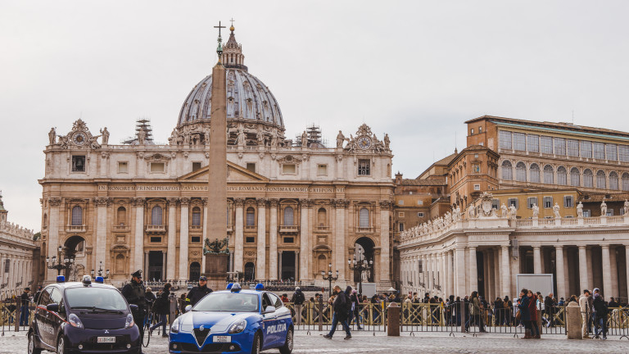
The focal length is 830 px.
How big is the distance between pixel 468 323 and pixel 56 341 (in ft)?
55.8

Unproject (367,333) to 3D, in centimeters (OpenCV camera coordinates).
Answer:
(190, 561, 2991)

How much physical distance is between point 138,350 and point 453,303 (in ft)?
51.9

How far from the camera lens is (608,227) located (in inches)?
2083

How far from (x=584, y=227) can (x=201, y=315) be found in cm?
4034

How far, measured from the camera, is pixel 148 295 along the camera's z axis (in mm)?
28766

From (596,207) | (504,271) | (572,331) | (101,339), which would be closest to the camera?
(101,339)

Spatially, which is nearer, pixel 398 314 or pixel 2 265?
pixel 398 314

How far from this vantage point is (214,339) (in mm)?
17672

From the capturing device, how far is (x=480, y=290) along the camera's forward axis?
66625mm

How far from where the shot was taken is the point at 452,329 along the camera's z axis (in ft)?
101

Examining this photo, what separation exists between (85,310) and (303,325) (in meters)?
14.9

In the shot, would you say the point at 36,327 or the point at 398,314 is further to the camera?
the point at 398,314

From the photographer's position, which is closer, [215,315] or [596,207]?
[215,315]

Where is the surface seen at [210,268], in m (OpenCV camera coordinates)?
(-4.28, 3.74, 34.12)

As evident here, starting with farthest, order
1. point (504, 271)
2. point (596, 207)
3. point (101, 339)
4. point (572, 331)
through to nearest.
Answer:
point (596, 207) > point (504, 271) > point (572, 331) > point (101, 339)

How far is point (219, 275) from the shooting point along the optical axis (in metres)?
34.4

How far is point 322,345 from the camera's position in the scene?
23.8 metres

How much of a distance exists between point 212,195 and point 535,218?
2872 cm

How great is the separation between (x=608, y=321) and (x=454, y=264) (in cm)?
2609

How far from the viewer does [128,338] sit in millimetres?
17891

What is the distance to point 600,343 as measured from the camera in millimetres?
25672

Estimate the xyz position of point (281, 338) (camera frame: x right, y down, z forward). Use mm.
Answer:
(-805, 3903, 20188)
